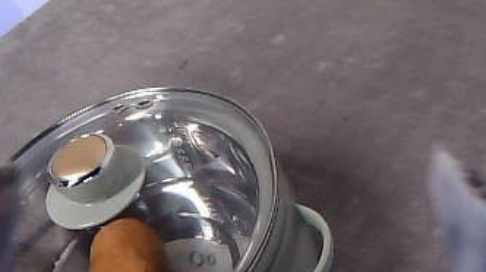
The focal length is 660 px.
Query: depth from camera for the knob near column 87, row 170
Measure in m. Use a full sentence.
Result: From the lens, the knob near column 87, row 170 is about 0.447 m away.
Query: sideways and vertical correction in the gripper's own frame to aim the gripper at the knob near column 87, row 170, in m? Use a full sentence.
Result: The gripper should go 0.098 m to the left and 0.163 m down.
